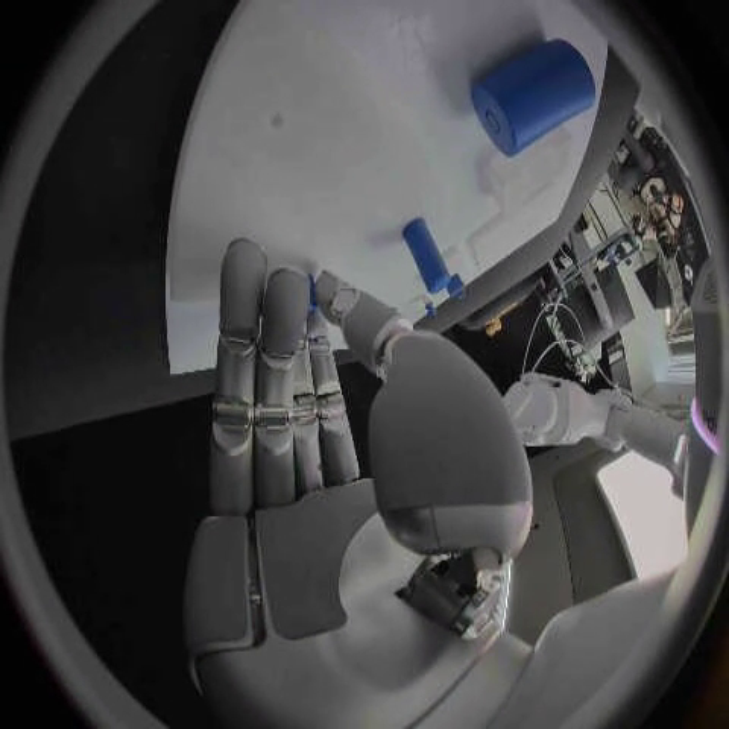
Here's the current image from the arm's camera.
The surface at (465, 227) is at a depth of 16 cm.
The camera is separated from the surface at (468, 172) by 10 cm.
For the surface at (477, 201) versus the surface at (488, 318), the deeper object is the surface at (488, 318).
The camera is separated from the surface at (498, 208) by 14 cm.
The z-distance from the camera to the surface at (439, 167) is 9 cm.
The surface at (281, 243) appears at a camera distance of 9 cm.
